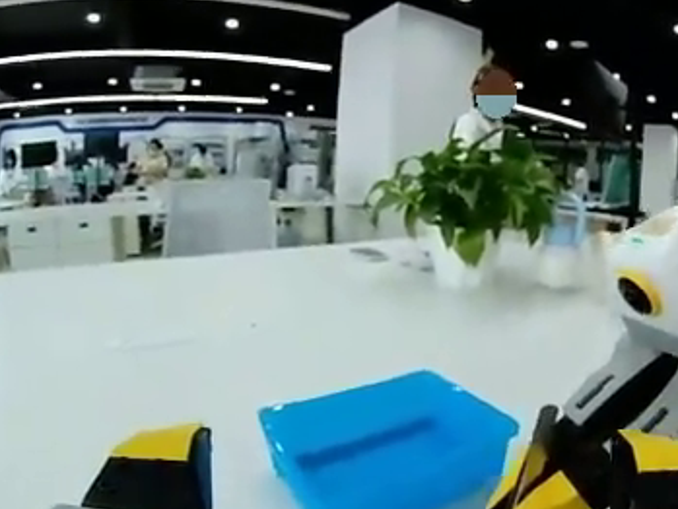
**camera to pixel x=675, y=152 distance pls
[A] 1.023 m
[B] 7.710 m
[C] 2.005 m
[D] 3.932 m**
[D]

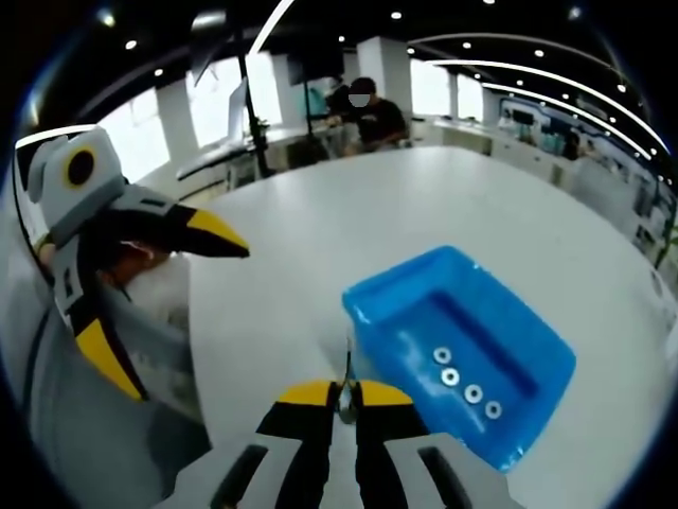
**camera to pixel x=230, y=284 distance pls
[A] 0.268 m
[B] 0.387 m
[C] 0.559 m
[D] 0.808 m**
[A]

